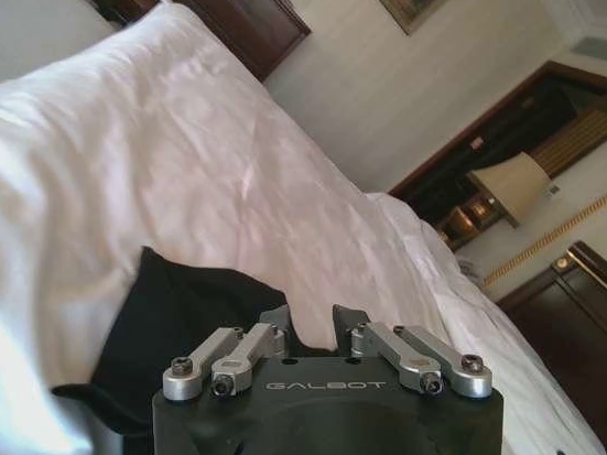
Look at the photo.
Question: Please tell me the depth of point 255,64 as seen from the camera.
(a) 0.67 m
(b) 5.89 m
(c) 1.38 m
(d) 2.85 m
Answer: (d) 2.85 m

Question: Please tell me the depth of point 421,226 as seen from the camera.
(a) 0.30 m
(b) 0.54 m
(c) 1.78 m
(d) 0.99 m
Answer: (c) 1.78 m

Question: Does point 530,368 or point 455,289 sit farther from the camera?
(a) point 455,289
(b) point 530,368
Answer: (a) point 455,289

